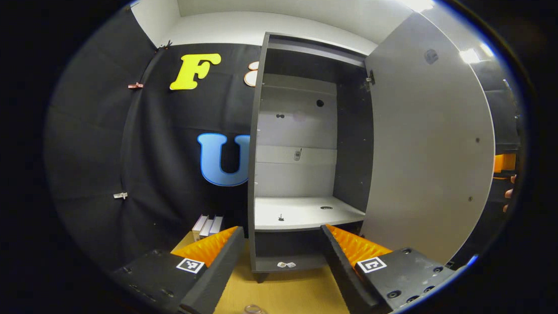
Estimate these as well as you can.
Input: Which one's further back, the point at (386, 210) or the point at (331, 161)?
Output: The point at (331, 161).
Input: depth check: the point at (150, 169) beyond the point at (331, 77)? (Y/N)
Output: Y.
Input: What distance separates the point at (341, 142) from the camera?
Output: 0.654 m.
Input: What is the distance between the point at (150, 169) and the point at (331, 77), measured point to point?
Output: 1.091 m.
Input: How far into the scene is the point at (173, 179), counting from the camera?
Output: 0.738 m.
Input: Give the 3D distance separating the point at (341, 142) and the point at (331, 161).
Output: 0.108 m.
